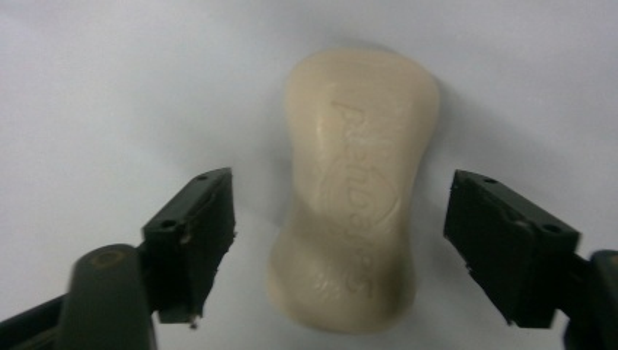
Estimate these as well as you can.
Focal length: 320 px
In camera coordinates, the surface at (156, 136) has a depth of 5 in.
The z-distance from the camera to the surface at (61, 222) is 5 in.
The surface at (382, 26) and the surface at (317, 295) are 4 in apart.
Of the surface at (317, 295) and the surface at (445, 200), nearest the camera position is the surface at (317, 295).
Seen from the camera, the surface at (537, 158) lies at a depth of 5 in.
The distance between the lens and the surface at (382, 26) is 5 in.
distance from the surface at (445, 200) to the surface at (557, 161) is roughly 2 in
